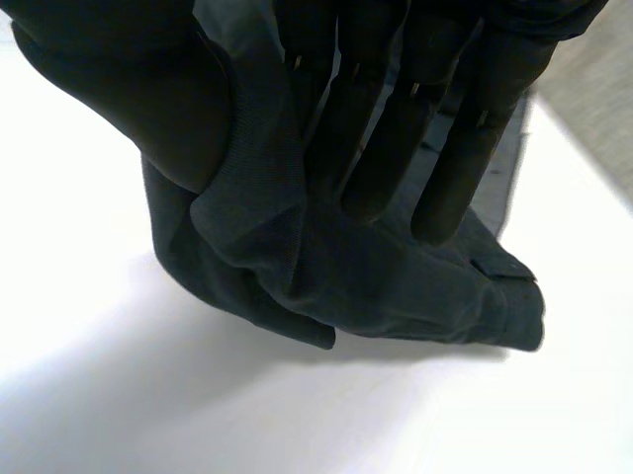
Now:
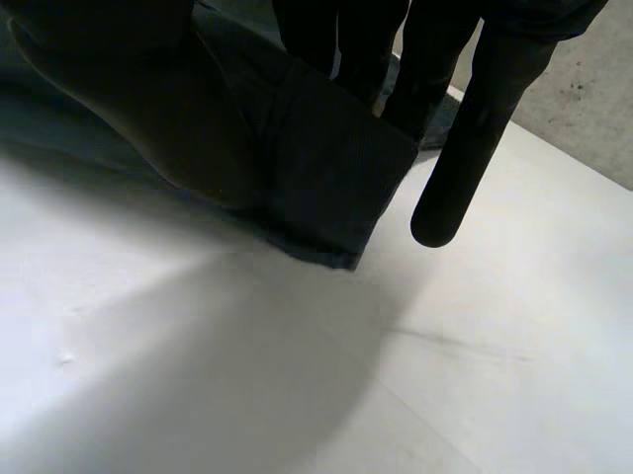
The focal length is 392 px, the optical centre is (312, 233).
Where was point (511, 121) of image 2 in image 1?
[589, 161]
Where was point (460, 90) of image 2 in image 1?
[552, 116]
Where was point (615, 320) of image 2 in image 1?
[589, 358]
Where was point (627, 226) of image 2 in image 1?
out of view
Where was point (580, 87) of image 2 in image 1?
out of view
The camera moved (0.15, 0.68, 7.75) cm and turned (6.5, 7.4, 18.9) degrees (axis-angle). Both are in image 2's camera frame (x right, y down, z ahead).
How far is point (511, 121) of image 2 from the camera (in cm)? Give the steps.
In image 1: (589, 161)
Lens distortion: small
Without the rotation = (589, 161) rotated by (-6.5, -7.4, -18.9) degrees = (488, 139)
Shift in x = 488 − 511 = -23 px
Pixels from centre = 488 − 312 = 176 px
Depth = (focal length × move right − pixels from centre × move ahead) ÷ shift = (392 × 0.15 − 176 × 7.75) ÷ (-23) = (58.8 − 1364) ÷ (-23) = -1305.2 ÷ (-23) = 56.7 cm
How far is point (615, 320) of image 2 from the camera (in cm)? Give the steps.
In image 1: (589, 358)
Lens distortion: small
Without the rotation = (589, 358) rotated by (-6.5, -7.4, -18.9) degrees = (556, 310)
Shift in x = 556 − 615 = -59 px
Pixels from centre = 556 − 312 = 244 px
Depth = (focal length × move right − pixels from centre × move ahead) ÷ shift = (392 × 0.15 − 244 × 7.75) ÷ (-59) = (58.8 − 1891) ÷ (-59) = -1832.2 ÷ (-59) = 31.1 cm
